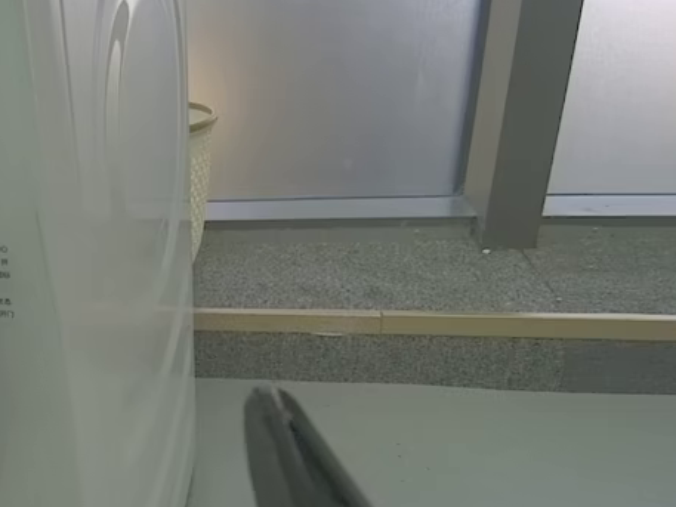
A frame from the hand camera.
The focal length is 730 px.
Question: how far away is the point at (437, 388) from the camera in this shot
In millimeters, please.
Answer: 1172

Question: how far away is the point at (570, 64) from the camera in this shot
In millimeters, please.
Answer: 1247

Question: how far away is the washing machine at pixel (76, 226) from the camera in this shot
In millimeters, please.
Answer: 357

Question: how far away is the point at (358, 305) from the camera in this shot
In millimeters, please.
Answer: 1146

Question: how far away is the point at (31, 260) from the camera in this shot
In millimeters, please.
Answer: 324

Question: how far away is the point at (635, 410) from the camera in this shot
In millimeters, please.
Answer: 1159

